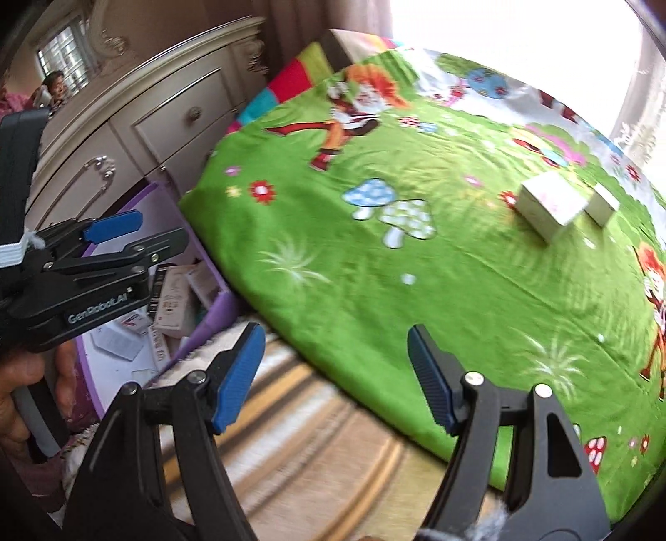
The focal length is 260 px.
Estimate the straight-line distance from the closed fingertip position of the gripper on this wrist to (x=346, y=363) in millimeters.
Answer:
59

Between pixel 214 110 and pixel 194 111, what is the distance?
0.057 metres

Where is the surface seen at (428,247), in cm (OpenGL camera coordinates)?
(8.3, 1.1, -22.2)

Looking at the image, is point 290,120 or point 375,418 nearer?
point 375,418

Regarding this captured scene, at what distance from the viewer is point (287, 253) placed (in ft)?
0.763

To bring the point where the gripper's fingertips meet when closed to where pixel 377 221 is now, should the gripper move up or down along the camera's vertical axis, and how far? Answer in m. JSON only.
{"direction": "up", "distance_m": 0.073}

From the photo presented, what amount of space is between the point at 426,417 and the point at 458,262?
0.440 feet

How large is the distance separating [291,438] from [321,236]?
174 mm

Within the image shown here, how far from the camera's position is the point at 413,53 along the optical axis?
41.7 cm

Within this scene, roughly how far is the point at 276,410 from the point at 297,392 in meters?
0.021

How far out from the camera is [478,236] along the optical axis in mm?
223

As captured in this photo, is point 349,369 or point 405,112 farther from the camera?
point 405,112

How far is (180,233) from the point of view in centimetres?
15.1

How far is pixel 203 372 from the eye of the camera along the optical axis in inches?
2.91

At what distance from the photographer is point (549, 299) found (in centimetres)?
17.8

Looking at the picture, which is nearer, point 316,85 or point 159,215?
point 316,85

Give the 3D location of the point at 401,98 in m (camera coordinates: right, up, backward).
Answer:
(0.118, 0.292, -0.387)

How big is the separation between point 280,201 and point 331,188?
0.057 m

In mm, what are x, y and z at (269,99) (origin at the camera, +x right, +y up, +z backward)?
(-97, 232, -311)

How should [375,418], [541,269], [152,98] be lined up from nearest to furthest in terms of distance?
[375,418] < [541,269] < [152,98]

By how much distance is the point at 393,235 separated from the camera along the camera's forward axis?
232 millimetres

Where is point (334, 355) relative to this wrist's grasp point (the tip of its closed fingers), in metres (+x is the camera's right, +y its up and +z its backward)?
(-0.003, -0.033, -0.048)

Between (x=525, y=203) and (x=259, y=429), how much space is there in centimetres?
31.3

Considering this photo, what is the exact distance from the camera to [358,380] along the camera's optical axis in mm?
167

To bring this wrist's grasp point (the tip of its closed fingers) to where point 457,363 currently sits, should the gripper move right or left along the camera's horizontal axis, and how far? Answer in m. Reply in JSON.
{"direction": "right", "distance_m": 0.043}

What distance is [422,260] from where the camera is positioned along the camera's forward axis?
0.215 m

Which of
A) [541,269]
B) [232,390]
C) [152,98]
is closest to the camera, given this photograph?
[232,390]
